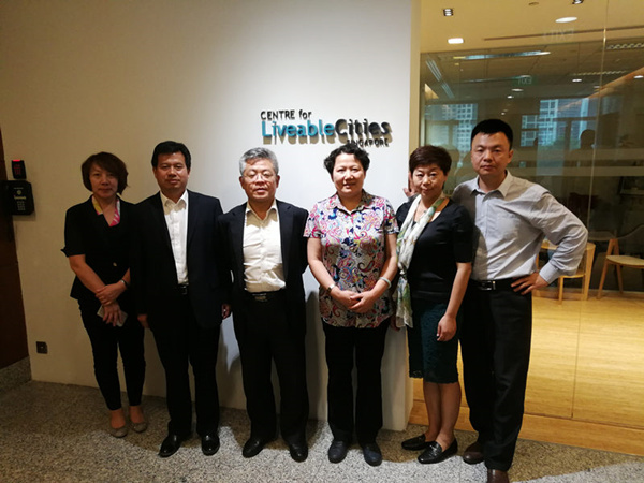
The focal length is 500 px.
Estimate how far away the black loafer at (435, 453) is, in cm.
265.8
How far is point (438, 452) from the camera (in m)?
2.62
